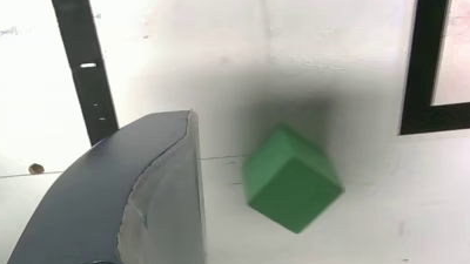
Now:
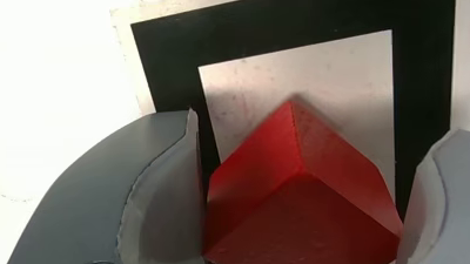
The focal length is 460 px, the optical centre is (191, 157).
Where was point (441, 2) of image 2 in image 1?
out of view
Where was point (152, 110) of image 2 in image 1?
[411, 11]
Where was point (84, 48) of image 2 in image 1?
out of view
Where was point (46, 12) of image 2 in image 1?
out of view
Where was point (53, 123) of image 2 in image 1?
[341, 15]
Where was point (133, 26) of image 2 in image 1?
out of view
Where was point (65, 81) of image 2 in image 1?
out of view
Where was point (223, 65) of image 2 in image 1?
out of view
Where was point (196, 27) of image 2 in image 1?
out of view
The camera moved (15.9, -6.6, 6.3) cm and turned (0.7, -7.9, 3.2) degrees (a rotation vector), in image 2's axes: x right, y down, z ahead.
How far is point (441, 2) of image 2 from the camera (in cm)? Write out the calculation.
Same point in image 1: out of view, so can't triangulate
Estimated depth ≈ 13.5 cm
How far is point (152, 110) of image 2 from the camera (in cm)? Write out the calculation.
Same point in image 1: (411, 11)
Lens distortion: small
With the camera's turn undone = (411, 11) rotated by (-0.7, 7.9, -3.2) degrees = (484, -9)
Shift in x = 484 - 152 = 332 px
Pixels from centre = 484 - 191 = 293 px
Depth = (focal length × move right - pixels from centre × move ahead) / shift = (460 × 15.9 - 293 × 6.3) / 332 = (7314 - 1845.9) / 332 = 5468.1 / 332 = 16.5 cm
